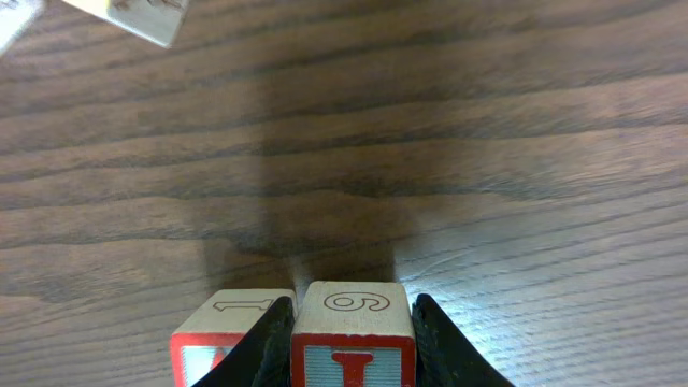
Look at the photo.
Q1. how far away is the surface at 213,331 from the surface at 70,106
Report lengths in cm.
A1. 9.4

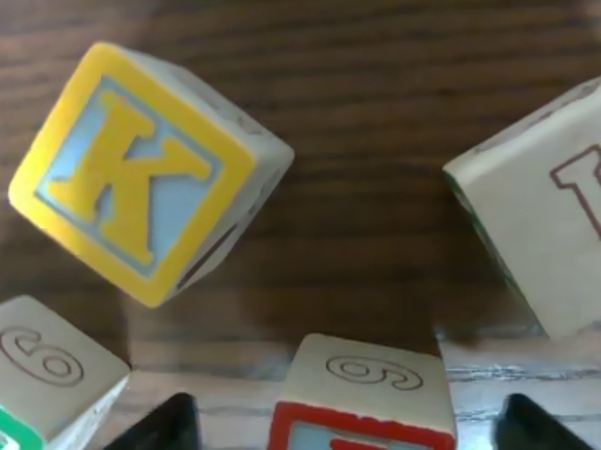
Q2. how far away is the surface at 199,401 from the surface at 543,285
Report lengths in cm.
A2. 8.0

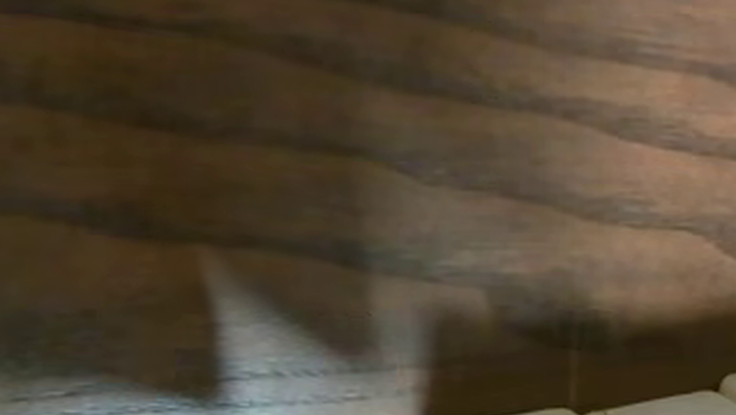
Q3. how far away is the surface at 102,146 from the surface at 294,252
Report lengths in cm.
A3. 3.0

